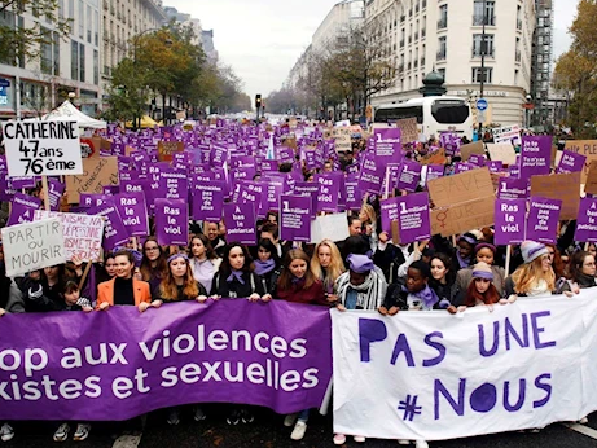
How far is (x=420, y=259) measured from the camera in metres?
6.56

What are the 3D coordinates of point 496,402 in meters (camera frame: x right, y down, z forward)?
(1.47, 1.32, 5.33)

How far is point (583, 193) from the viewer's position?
1047 centimetres

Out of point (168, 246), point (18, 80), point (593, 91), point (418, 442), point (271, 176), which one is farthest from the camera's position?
point (593, 91)

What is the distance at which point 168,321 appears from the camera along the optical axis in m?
5.34

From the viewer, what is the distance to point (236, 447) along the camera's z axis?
204 inches

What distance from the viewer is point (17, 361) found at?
5.21 metres

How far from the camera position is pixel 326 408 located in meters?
5.51

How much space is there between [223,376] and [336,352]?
2.95 feet

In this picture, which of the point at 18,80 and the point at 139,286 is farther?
the point at 18,80

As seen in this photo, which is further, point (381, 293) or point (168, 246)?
point (168, 246)

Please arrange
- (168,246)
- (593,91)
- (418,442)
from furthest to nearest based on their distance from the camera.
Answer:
(593,91) → (168,246) → (418,442)

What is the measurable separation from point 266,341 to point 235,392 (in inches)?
19.0

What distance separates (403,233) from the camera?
23.2ft

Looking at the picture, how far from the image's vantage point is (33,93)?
136 ft

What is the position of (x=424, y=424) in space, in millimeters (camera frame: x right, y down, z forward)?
(924, 1474, 5260)

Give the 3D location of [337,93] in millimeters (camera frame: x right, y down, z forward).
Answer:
(3636, -12209, 66702)

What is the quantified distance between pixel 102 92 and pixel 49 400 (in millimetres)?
57482

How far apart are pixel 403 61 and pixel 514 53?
1358 cm

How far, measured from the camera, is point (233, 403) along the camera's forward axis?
552cm

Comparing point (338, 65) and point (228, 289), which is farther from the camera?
point (338, 65)

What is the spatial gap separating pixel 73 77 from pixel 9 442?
158 ft

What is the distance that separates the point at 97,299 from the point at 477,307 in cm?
302
